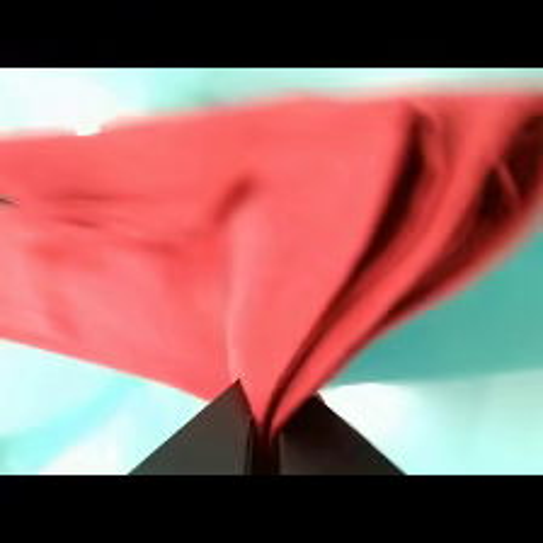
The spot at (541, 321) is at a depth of 267mm.
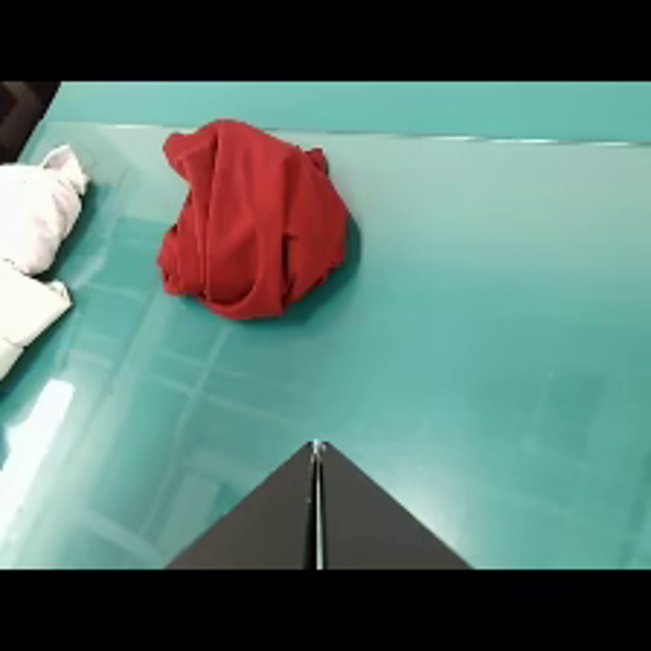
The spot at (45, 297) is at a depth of 818mm.
